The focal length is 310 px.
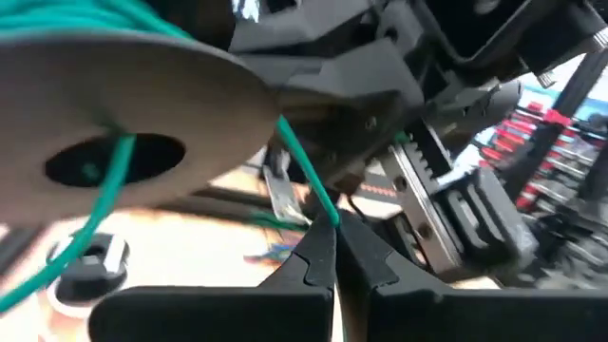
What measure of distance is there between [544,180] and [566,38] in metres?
3.956

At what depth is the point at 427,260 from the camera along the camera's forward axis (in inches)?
4.72

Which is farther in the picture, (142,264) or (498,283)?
(498,283)

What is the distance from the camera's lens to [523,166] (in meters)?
0.563

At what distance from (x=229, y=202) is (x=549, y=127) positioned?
56.8 cm

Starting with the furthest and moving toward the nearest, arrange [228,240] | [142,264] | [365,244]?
[228,240] > [142,264] > [365,244]

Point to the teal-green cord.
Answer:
(312, 175)

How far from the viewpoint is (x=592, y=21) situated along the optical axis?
100 millimetres

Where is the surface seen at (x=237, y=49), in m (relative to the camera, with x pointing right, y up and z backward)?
(-0.023, 0.041, -0.102)

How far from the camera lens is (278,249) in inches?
17.34

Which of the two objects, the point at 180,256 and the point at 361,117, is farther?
the point at 180,256

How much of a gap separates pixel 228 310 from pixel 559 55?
0.436 feet

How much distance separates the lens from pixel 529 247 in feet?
0.339

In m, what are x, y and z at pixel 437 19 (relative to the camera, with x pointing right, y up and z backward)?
(0.054, 0.063, -0.125)

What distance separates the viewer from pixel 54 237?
1.110 feet

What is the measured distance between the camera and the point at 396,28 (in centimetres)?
12.5

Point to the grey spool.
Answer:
(124, 104)

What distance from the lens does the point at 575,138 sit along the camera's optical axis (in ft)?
10.198

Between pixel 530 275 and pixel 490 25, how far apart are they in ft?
2.627
